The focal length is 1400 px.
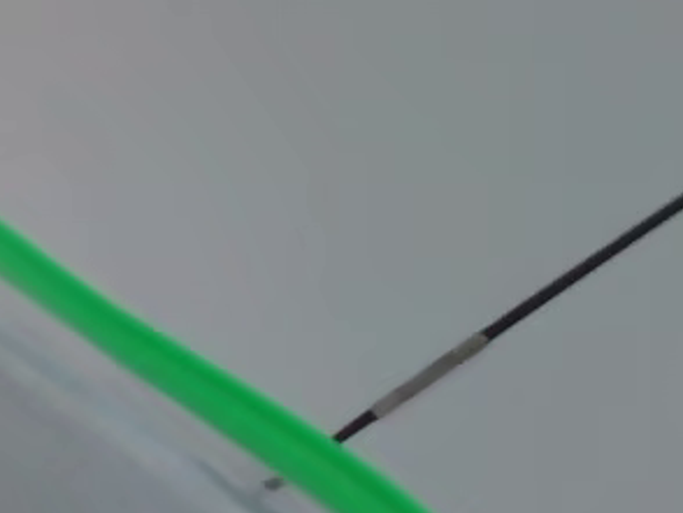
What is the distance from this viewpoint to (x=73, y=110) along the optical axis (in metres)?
0.506

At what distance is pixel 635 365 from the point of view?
1.377 ft

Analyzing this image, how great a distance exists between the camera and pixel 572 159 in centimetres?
42.7

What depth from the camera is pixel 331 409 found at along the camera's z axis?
463 millimetres

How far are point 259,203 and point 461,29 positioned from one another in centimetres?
9.0

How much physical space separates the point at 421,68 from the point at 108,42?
0.122m

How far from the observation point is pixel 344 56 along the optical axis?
0.459 metres

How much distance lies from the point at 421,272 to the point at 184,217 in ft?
0.294

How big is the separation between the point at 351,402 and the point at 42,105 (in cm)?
16.2

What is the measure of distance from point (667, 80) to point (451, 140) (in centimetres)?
6.7

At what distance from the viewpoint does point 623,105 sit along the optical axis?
42.0 centimetres

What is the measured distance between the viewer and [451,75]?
0.443 m

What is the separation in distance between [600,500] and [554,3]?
0.147 meters

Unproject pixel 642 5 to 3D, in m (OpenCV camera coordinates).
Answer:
(0.087, -0.074, 0.418)

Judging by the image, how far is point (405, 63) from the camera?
45.0cm

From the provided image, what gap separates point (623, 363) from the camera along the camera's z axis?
421mm

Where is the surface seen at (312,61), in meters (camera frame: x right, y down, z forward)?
(-0.009, -0.065, 0.464)

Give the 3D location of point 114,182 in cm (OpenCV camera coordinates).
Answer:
(-8.1, -2.6, 49.8)
